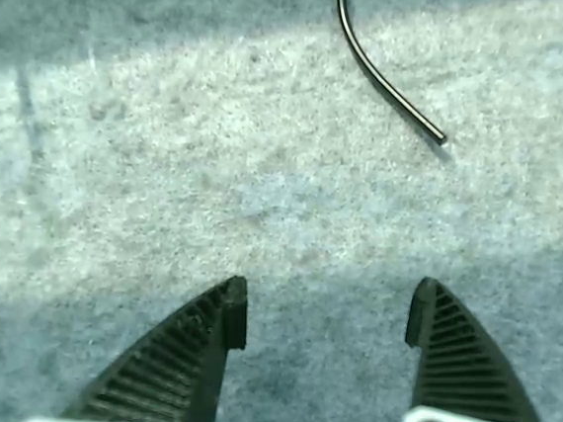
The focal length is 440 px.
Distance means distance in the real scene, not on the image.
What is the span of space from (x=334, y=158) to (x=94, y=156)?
0.262 feet

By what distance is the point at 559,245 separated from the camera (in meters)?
0.139

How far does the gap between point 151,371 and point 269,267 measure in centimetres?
5.9

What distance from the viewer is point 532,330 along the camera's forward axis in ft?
0.446

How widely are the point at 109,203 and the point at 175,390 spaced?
80 millimetres

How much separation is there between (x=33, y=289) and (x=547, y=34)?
0.625 feet

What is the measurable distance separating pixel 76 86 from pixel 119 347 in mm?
89

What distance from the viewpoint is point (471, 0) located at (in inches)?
6.11

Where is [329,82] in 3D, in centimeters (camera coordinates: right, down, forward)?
(1.6, -4.4, 15.1)

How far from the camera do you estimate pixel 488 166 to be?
0.144 metres

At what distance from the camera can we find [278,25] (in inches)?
6.12

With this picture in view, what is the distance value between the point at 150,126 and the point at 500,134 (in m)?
0.116

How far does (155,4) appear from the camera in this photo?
158mm

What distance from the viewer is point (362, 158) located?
0.146 metres

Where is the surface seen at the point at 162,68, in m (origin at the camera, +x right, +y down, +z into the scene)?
(-0.041, -0.049, 0.154)

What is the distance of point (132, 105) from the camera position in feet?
0.497

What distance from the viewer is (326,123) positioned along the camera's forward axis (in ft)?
0.487

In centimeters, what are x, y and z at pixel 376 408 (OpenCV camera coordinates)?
(2.8, 5.9, 13.4)
